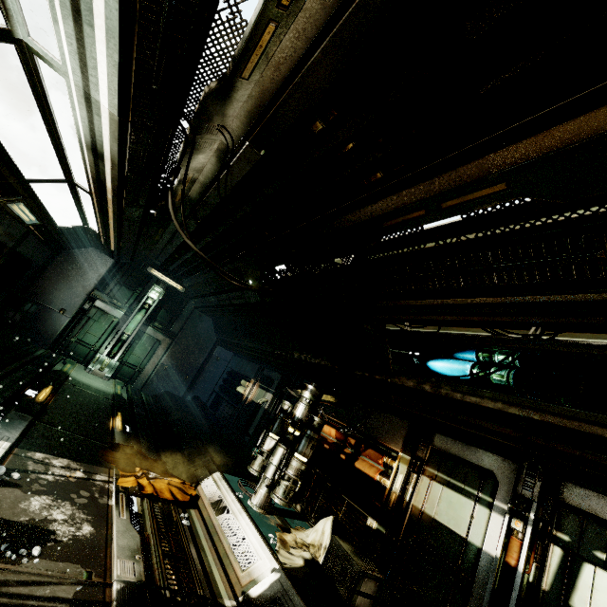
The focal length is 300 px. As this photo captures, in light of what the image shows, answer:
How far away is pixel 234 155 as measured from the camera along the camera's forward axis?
4309 millimetres

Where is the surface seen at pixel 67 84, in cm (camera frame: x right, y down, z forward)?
(-241, -223, 310)

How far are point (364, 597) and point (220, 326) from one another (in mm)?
10711

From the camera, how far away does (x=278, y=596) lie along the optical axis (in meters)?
3.69

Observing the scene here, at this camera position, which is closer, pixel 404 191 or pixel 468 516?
pixel 404 191

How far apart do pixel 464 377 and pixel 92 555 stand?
4937mm

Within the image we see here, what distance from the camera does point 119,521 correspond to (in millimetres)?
3971

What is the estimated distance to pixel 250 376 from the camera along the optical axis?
12000 mm

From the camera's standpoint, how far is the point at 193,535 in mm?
4594

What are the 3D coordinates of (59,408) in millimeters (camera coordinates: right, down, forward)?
(-5322, 2284, 6613)

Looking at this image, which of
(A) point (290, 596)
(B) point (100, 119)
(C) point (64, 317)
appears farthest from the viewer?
(C) point (64, 317)

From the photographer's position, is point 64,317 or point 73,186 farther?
point 64,317

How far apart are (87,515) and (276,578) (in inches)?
99.5

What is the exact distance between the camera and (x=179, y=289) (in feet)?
43.0

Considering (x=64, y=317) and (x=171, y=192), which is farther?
(x=64, y=317)

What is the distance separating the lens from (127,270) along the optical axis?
492 inches

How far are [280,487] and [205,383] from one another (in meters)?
9.70

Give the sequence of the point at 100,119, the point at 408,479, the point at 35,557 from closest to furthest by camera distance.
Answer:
1. the point at 35,557
2. the point at 100,119
3. the point at 408,479

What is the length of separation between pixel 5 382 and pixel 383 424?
7.97 meters

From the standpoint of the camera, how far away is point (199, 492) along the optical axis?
5.89 meters

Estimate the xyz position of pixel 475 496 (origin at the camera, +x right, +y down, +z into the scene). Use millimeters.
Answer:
(2512, 2817, 4430)

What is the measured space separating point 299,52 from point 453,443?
564 cm

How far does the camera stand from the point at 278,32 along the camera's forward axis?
2309 millimetres
